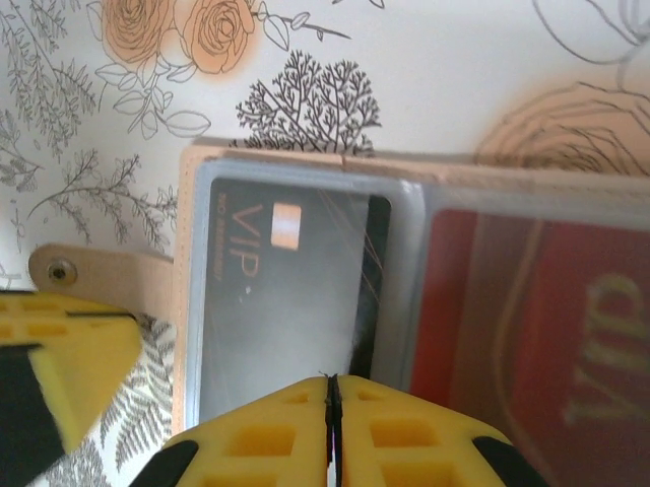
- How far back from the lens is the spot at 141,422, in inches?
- 6.2 in
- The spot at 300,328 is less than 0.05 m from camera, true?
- nope
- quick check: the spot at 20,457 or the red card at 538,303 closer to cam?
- the red card at 538,303
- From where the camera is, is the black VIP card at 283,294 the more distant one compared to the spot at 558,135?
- yep
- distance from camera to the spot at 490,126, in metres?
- 0.085 m
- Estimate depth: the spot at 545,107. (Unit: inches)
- 3.1 in
